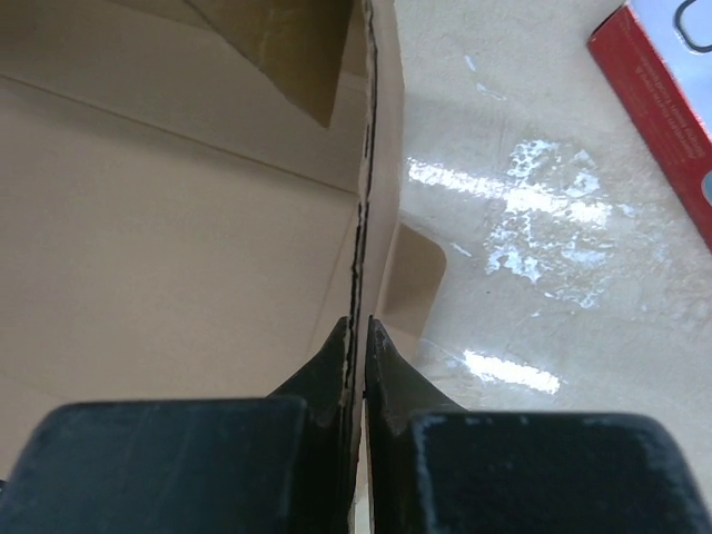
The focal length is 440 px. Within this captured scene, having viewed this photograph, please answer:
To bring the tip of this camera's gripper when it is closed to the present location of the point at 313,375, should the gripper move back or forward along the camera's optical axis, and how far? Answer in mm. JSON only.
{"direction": "back", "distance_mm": 56}

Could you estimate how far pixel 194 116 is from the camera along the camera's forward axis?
9.81 inches

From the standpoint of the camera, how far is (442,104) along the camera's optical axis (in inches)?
9.20

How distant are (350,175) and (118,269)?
15.4cm

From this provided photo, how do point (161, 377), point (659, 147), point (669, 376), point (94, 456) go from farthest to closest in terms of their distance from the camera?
point (161, 377), point (669, 376), point (659, 147), point (94, 456)

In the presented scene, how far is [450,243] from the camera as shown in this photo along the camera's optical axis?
242mm

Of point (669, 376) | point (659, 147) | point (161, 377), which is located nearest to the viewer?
point (659, 147)

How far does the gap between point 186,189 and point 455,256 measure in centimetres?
16.0

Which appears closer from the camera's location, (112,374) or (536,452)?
(536,452)

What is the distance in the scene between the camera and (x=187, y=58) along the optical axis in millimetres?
246

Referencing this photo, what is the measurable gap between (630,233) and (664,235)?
0.057 ft

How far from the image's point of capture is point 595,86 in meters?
0.224

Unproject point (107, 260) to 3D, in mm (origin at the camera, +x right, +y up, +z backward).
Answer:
(-158, 8, -266)

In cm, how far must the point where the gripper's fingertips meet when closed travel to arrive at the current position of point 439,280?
10.2

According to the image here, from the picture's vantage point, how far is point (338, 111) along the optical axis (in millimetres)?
239

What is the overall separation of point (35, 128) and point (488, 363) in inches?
11.94

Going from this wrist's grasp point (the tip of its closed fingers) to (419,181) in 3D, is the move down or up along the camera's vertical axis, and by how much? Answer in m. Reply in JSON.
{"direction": "up", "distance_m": 0.068}

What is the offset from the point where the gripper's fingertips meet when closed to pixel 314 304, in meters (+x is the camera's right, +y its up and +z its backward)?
(-0.028, 0.000, -0.105)

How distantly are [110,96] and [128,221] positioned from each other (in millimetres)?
74

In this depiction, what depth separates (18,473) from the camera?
0.031 meters

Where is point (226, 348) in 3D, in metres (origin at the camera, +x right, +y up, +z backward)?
(-0.084, -0.045, -0.264)

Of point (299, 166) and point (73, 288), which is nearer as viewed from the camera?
point (299, 166)

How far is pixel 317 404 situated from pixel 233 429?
46 millimetres

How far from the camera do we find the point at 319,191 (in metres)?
0.246

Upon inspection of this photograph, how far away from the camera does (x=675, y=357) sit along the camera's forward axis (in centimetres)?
23.5

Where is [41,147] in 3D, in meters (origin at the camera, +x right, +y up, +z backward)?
(-0.196, 0.077, -0.262)

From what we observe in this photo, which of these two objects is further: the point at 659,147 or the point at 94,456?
the point at 659,147
